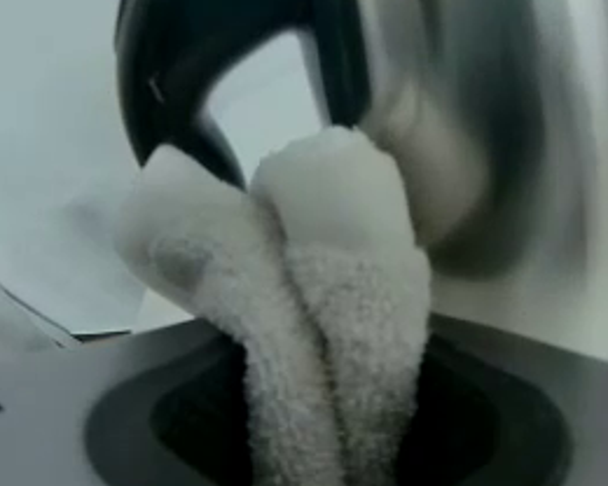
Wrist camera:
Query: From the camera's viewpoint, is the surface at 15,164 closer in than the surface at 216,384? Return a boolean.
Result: False
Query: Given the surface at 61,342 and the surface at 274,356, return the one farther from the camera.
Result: The surface at 61,342.
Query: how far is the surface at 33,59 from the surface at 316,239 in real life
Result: Approximately 74.3 cm.
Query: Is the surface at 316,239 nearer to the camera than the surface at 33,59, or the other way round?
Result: The surface at 316,239.
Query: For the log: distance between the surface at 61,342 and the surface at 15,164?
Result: Approximately 127.7 cm.
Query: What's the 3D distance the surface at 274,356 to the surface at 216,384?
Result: Approximately 1.5 cm.
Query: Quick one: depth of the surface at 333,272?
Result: Approximately 8.2 cm.
